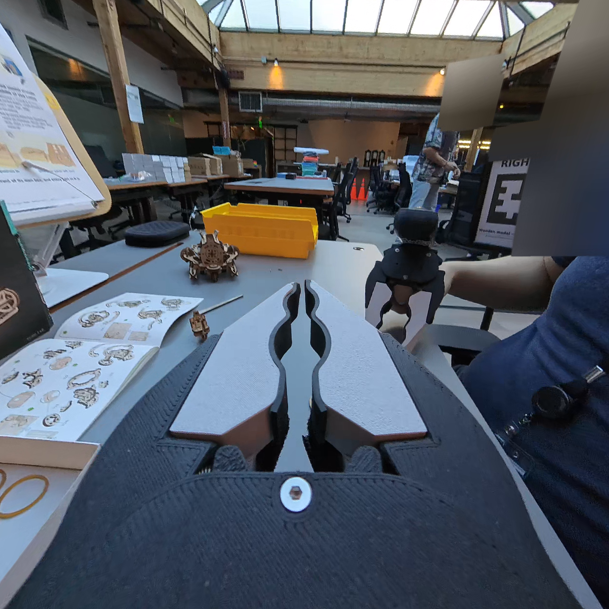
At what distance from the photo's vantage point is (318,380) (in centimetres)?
7.8

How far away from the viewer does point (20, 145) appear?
1.283 ft

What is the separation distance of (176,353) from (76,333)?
141 millimetres

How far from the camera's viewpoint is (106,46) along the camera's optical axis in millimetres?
3549

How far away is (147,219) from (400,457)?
383.0cm

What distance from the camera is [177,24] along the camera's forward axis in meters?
4.76

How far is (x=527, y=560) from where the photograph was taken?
4.5 centimetres

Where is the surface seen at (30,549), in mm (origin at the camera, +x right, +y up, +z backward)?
(-147, -132, -142)

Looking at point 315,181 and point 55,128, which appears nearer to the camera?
point 55,128

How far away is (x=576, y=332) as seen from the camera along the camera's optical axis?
0.874 feet

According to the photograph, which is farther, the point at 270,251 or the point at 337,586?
the point at 270,251

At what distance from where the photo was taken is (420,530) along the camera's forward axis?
0.04m

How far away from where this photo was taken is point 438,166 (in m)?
2.75

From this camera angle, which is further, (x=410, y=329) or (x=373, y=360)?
(x=410, y=329)

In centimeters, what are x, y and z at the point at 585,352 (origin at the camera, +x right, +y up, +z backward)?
(26.4, -4.5, -25.1)

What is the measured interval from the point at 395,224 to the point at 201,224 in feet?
14.79

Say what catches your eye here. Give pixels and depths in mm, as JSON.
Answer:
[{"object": "yellow bin", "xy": [261, 228], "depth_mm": 678}, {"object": "small sub-assembly", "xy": [197, 323], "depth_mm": 365}, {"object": "assembled wooden model", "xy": [209, 257], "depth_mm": 535}, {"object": "dark box", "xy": [5, 289], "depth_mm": 307}, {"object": "thin stick", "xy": [223, 303], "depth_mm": 458}, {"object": "open booklet", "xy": [89, 352], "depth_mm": 314}]

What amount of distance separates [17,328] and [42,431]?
0.17 m
